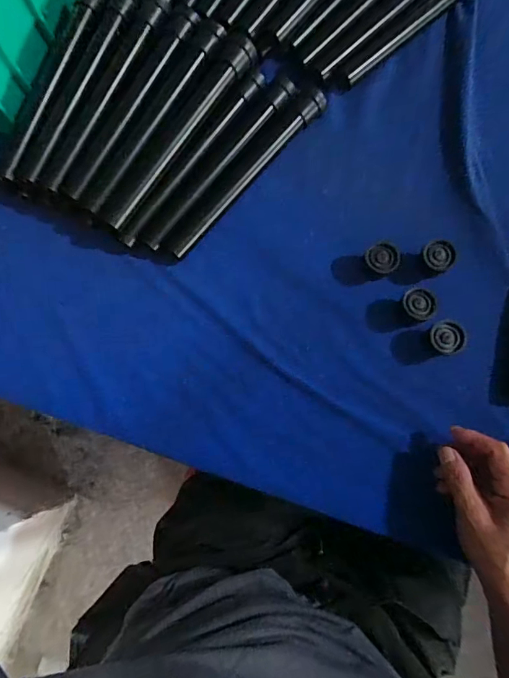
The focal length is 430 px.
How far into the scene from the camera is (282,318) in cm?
46.1

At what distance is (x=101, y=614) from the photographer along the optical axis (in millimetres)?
492

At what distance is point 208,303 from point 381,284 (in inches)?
7.21

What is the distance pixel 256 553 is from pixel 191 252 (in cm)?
33.7

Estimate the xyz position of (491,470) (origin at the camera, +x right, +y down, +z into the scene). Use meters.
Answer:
(0.211, 0.117, 0.380)

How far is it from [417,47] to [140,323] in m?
0.459

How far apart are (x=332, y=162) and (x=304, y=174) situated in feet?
0.120

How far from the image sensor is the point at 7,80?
0.458 m

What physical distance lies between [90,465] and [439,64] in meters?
1.085

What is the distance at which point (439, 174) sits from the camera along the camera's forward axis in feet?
1.576

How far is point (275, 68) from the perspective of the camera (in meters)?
0.488

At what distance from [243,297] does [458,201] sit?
0.852ft

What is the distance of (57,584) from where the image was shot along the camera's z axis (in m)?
1.042

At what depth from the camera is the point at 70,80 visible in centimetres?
46.8

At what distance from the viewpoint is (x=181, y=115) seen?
462 mm

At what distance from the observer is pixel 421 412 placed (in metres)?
0.437

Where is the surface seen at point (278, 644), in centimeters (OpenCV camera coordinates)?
(2.0, 25.6, 35.8)

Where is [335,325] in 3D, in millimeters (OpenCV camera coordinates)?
(87, -15, 457)
